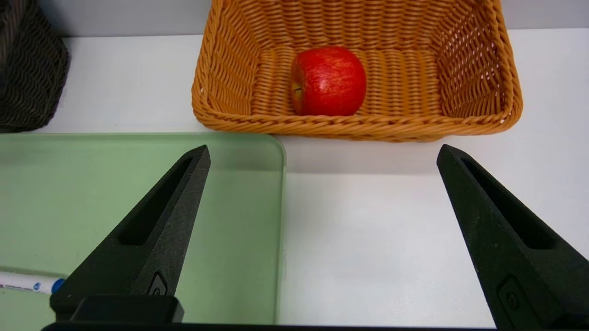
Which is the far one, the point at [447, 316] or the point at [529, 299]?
the point at [447, 316]
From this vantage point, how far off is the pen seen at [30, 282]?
298 mm
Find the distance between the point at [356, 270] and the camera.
297 mm
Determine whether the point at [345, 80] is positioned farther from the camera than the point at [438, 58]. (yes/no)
no
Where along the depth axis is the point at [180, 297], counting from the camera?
296 mm
